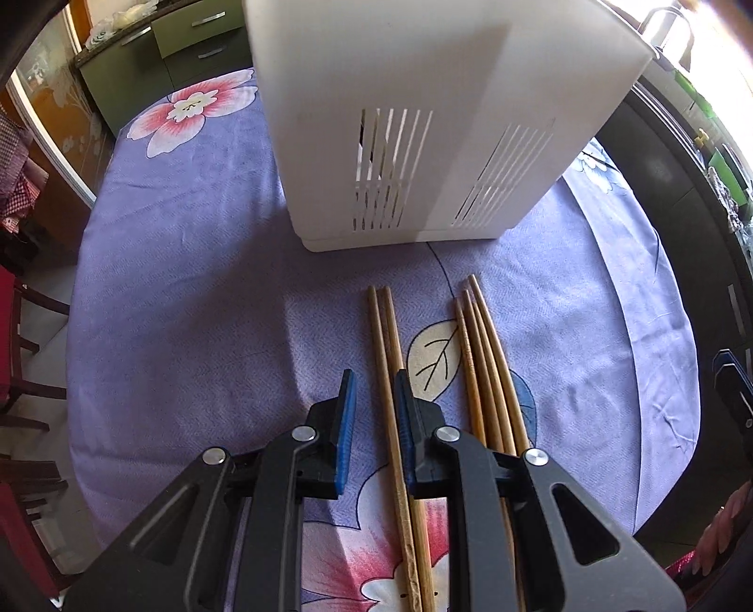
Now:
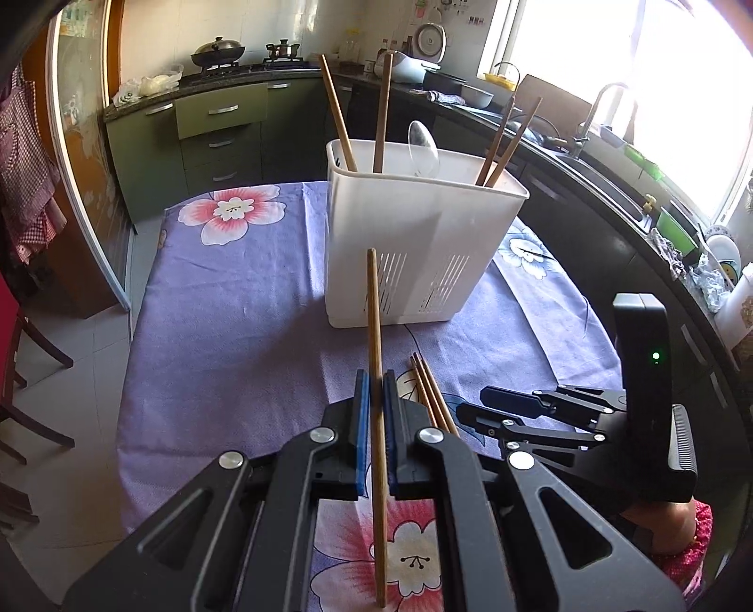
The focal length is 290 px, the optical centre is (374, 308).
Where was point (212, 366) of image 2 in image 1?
[141, 330]
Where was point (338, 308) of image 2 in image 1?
[307, 221]
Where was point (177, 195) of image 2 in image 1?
hidden
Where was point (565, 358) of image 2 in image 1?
[637, 309]
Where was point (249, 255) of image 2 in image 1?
[199, 157]
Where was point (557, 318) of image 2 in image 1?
[628, 251]
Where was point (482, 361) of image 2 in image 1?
[543, 308]
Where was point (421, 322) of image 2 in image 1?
[454, 239]
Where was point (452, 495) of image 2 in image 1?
on the gripper
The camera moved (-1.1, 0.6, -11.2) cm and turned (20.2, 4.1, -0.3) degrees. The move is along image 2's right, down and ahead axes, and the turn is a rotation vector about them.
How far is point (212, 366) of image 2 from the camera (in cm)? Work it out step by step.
Match in image 1: (141, 330)
Lens distortion: too large to triangulate
Depth ≈ 22.5 cm
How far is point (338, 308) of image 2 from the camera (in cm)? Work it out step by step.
Match in image 1: (307, 221)
Lens distortion: small
Corrected for the turn = (307, 221) rotated by (-20.2, -4.1, 0.3) degrees = (288, 325)
Disparity in x = 288 - 338 = -50 px
Pixels from centre = 288 - 374 = -86 px
Depth = (focal length · move right - pixels from centre · move ahead) / disparity = (290 · (-1.1) - (-86) · (-11.2)) / (-50) = (-319 - 963.2) / (-50) = -1282.2 / (-50) = 25.6 cm
